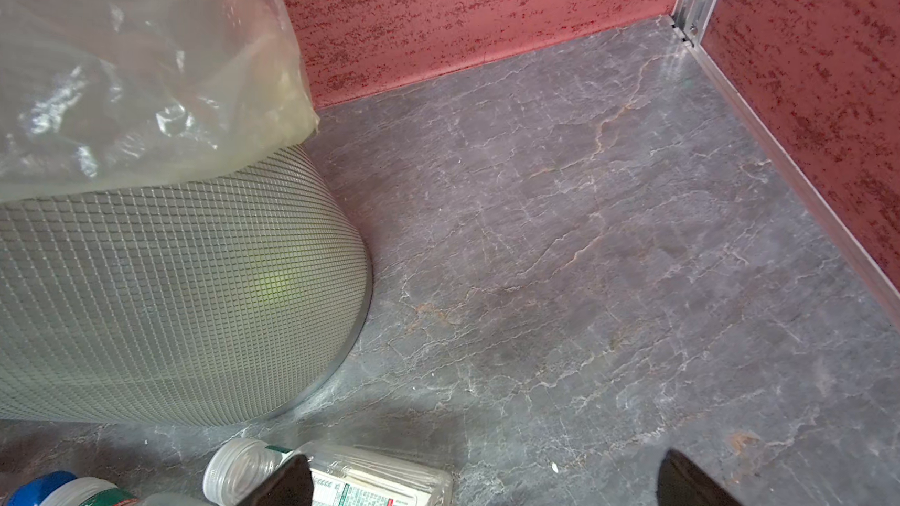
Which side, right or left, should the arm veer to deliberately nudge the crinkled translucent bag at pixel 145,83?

left

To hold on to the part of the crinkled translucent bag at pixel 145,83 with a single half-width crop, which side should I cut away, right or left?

right

